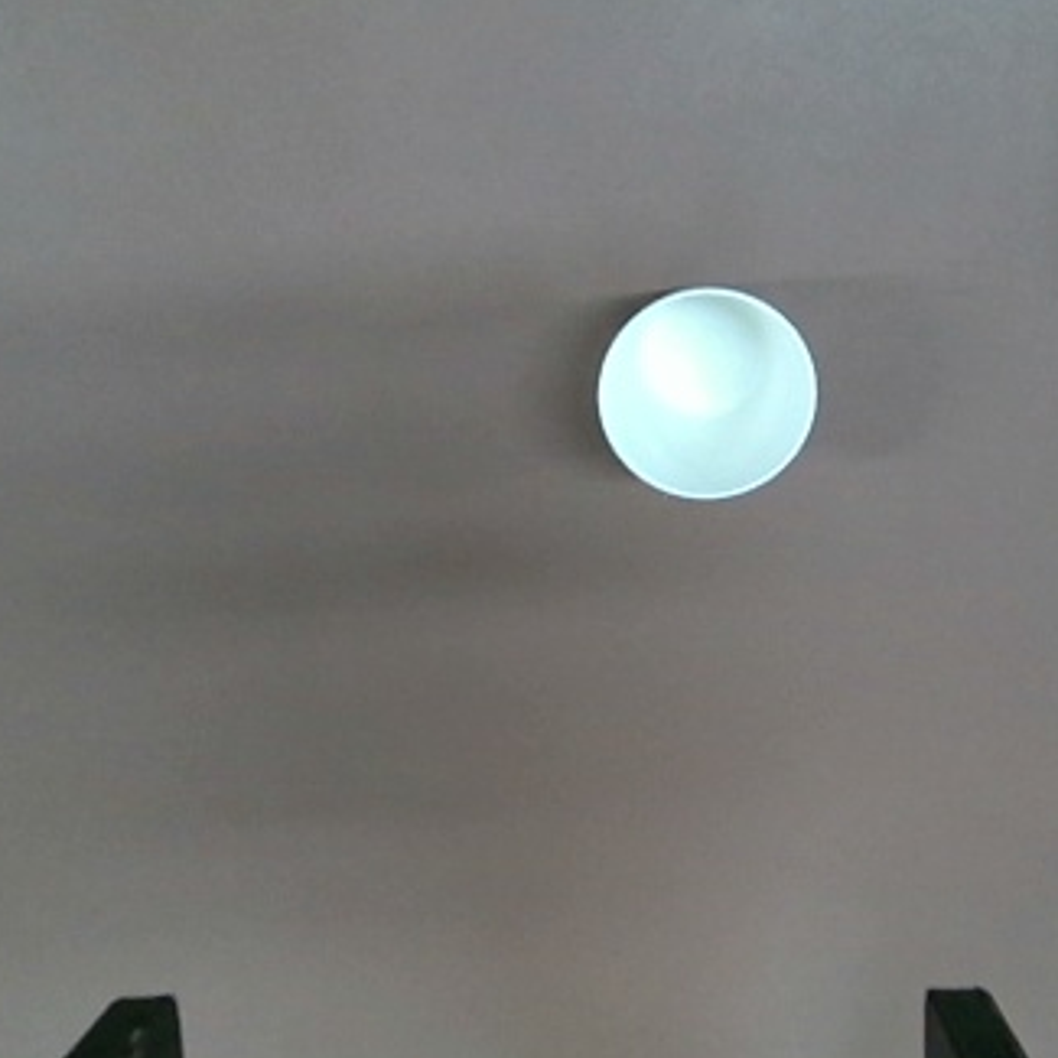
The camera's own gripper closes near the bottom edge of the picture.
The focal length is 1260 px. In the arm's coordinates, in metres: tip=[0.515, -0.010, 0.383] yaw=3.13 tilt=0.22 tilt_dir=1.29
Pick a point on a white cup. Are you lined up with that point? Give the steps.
White cup: at (704, 375)
Spot straight below the gripper: (647, 429)
Offset right in the picture ≈ 0.022 m
Offset up in the picture ≈ 0.014 m
Picture right, in the arm's axes = (cos(yaw), sin(yaw)) = (cos(3.13), sin(3.13)) = (-1.000, 0.012)
Picture up, in the arm's axes = (-sin(yaw), cos(yaw)) = (-0.012, -1.000)
Move = offset right · picture right + offset up · picture up = 0.022 · (-1.000, 0.012) + 0.014 · (-0.012, -1.000) = (-0.022, -0.014) m
New position = tip + move = (0.515, -0.010) + (-0.022, -0.014) = (0.493, -0.024) m
Length of the move = √((-0.022)² + (-0.014)²) = 0.026 m
Lined up (within 0.02 m)? 0.026 ≥ 0.02, so no
